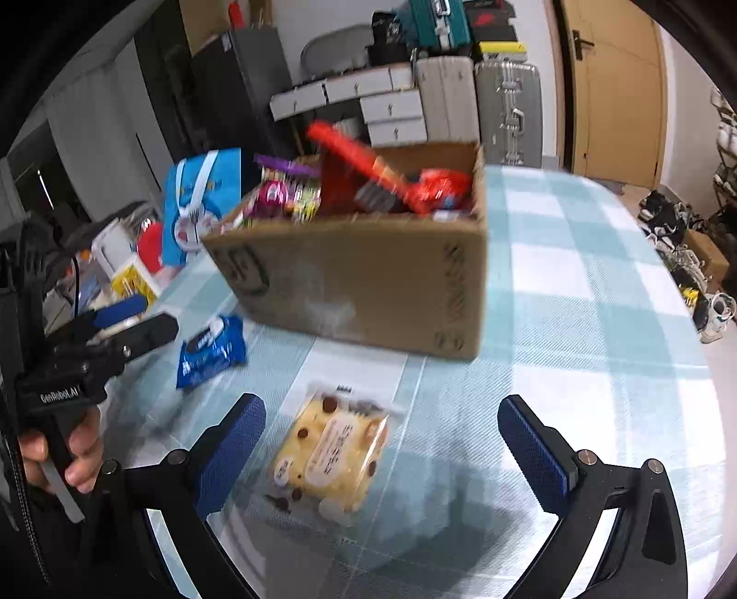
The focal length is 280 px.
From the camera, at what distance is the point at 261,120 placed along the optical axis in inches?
57.53

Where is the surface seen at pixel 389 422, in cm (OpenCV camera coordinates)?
(0.5, 6.4, 16.6)

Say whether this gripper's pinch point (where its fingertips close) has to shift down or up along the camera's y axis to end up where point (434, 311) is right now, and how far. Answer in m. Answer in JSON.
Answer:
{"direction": "up", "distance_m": 0.040}

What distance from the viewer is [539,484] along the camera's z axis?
2.68 inches

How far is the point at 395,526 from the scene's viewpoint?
121 millimetres

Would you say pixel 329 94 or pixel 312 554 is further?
pixel 329 94

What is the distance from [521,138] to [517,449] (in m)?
1.63

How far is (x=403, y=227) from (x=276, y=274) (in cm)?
9.9

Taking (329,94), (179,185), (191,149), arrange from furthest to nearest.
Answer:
1. (191,149)
2. (329,94)
3. (179,185)

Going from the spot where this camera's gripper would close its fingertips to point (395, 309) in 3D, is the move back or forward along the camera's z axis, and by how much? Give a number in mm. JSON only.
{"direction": "forward", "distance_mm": 35}

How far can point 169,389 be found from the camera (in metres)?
0.22

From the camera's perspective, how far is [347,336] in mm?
206

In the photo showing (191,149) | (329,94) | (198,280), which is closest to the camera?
(198,280)

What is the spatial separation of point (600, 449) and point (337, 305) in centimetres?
19.3

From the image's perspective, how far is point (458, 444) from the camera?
148mm

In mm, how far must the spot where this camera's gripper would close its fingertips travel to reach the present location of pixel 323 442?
51

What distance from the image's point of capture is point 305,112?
1496mm

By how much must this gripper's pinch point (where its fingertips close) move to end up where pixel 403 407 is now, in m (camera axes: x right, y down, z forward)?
(0.012, 0.019, 0.042)

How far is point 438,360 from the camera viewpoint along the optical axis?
0.19 m

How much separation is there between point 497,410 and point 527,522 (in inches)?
2.85

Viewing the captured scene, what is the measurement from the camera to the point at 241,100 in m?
1.34

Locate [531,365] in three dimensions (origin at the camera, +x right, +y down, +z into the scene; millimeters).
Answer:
(101, 32, 171)

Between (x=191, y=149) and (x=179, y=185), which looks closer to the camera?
(x=179, y=185)

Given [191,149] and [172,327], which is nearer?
[172,327]

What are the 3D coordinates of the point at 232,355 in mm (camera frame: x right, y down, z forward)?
(-124, 31, 210)

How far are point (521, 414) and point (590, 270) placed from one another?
0.708 ft

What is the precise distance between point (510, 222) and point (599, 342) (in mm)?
180
